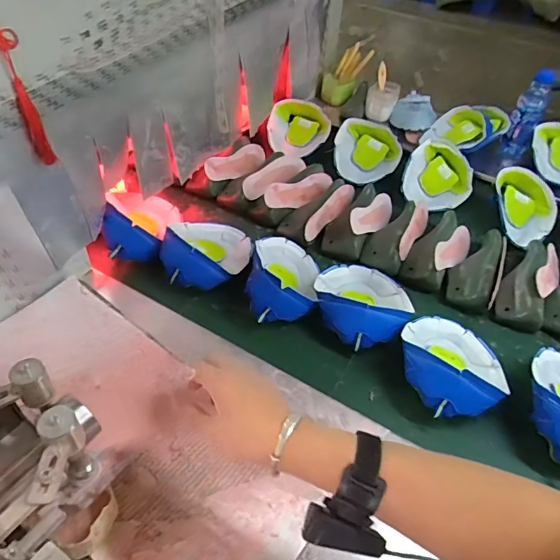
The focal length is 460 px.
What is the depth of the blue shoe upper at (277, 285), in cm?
84.1
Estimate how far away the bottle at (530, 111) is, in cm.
115.6
